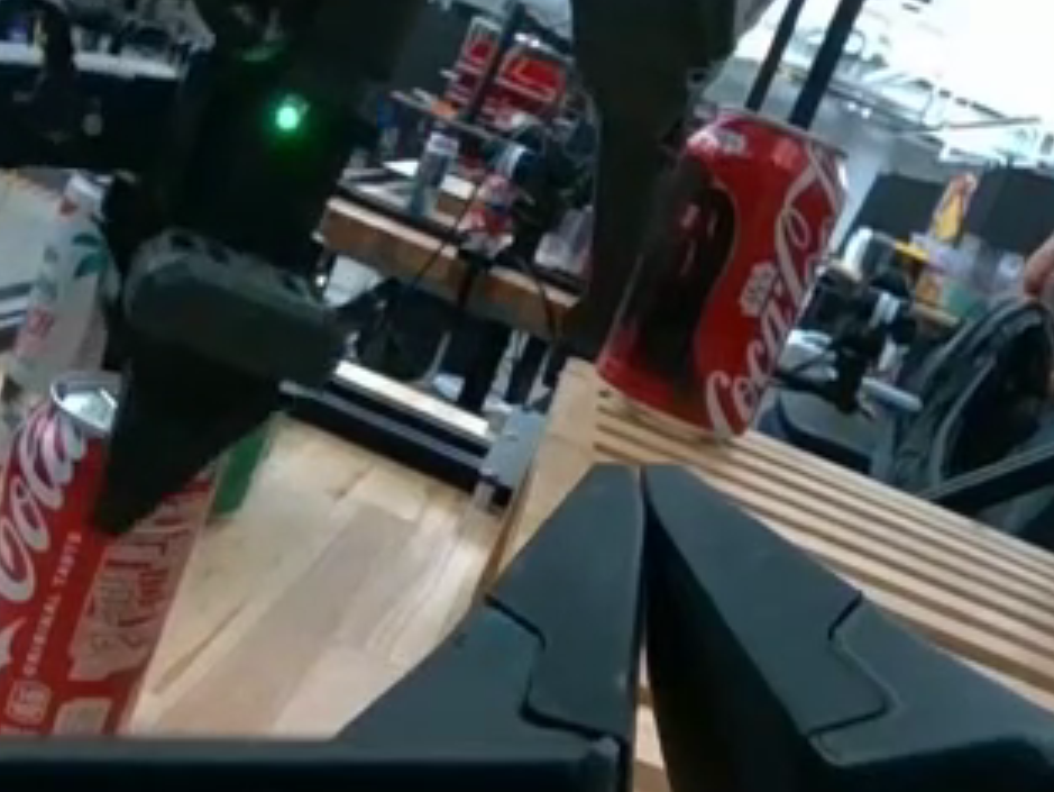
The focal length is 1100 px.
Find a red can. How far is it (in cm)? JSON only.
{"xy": [752, 200], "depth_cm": 45.3}
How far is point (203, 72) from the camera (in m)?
0.318
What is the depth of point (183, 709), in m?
0.434
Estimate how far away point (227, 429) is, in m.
0.326
